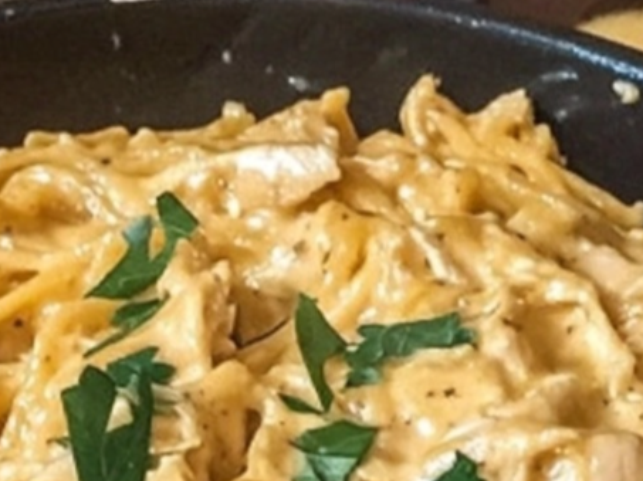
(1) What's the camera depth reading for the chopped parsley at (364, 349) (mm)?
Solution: about 671 millimetres
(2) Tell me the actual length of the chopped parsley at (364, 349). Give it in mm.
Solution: about 36 millimetres
